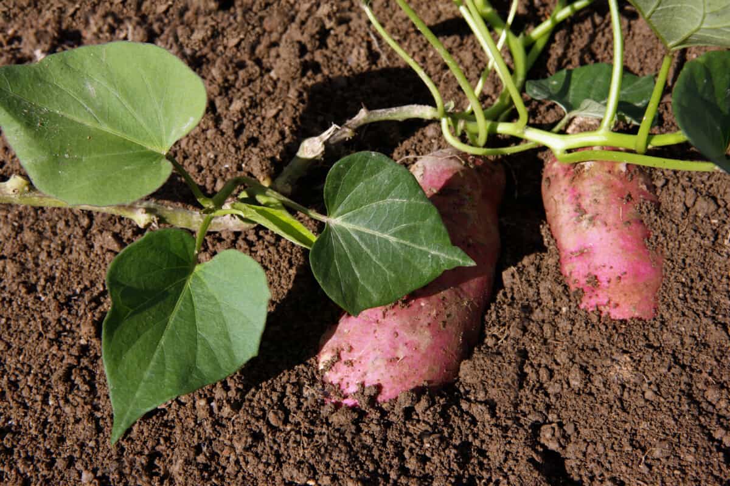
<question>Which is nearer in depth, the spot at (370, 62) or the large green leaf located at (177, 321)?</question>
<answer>the large green leaf located at (177, 321)</answer>
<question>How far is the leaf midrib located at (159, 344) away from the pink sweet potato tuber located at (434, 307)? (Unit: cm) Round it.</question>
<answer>16 cm</answer>
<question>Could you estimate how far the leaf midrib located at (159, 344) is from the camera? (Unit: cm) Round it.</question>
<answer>45 cm</answer>
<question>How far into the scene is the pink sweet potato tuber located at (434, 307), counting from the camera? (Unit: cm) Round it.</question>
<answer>50 cm</answer>
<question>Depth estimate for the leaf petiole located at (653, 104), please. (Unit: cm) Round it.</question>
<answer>47 cm</answer>
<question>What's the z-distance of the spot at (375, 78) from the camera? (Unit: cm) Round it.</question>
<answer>61 cm</answer>
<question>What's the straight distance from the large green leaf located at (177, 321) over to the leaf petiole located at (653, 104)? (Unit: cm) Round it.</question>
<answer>28 cm</answer>
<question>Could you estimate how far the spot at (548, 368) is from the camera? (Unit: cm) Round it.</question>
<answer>51 cm</answer>
